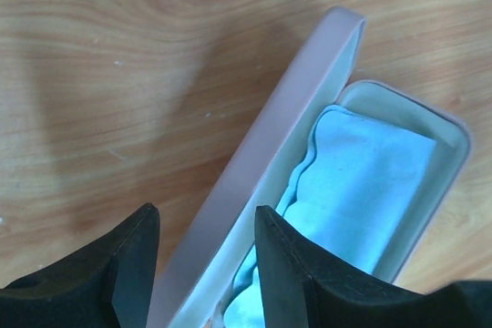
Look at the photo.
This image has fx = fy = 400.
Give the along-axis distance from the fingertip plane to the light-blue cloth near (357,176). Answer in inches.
I'd say 1.6 inches.
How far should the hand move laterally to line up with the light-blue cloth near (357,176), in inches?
Maybe 3.0 inches to the right.
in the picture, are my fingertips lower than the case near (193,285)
No.
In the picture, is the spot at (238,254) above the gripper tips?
No.
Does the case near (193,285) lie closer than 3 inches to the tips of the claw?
yes
